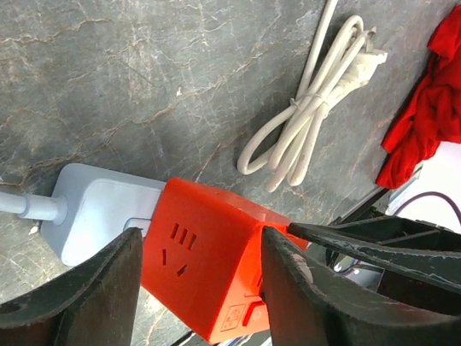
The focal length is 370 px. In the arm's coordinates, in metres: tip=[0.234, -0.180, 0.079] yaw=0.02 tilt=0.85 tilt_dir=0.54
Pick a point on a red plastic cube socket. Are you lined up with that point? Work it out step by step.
Red plastic cube socket: pixel (202, 244)
Spot straight below the gripper: (133, 192)
Gap right in the picture ≈ 0.011 m
Gap up in the picture ≈ -0.018 m
Picture right, in the arm's axes = (cos(yaw), sin(yaw)) = (cos(0.02), sin(0.02)) = (1.000, 0.020)
Picture up, in the arm's axes = (-sin(yaw), cos(yaw)) = (-0.020, 1.000)
Move = gap right × picture right + gap up × picture up = 0.011 × (1.000, 0.020) + (-0.018) × (-0.020, 1.000) = (0.011, -0.018) m
Goal = tip + move = (0.234, -0.180) + (0.011, -0.018) = (0.245, -0.198) m
Length of the move = √(0.011² + (-0.018)²) = 0.021 m
Lined up (within 0.02 m)? 0.021 ≥ 0.02, so no
